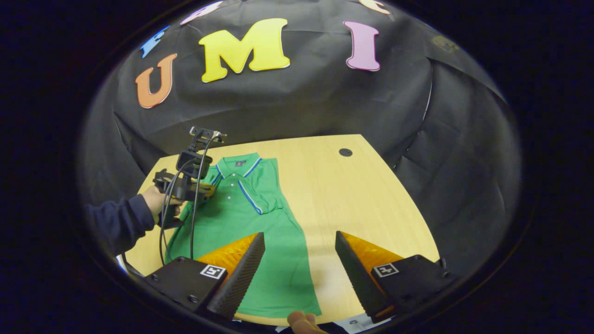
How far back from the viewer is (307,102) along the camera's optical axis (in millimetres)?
543

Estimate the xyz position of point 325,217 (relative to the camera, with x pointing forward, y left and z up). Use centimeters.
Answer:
(35.0, -6.9, -13.2)

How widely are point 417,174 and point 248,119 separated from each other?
1.016 meters

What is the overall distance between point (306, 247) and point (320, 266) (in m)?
0.060

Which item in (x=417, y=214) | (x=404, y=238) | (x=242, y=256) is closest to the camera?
(x=242, y=256)

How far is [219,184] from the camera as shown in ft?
1.462

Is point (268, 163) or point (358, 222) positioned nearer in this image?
point (358, 222)

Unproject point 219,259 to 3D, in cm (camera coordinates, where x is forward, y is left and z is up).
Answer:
(8.3, 6.0, -7.7)

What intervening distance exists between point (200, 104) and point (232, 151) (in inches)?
11.38

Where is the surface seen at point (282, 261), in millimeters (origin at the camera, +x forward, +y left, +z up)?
(260, 32, -216)

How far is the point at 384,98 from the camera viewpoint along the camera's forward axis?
0.536 m

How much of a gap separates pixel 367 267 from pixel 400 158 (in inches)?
39.50

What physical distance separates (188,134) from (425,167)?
1.296 m

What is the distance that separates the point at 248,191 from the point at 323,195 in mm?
215

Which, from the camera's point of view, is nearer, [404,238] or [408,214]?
[404,238]

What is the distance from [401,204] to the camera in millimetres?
356

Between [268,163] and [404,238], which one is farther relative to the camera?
[268,163]

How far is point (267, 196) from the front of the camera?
0.405m

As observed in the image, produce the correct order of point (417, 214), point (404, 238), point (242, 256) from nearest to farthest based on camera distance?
point (242, 256)
point (404, 238)
point (417, 214)

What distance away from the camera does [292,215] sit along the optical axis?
1.163 feet

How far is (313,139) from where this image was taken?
2.179 feet

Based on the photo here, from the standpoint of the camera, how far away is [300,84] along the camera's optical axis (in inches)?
18.89

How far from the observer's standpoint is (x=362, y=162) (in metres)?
0.525
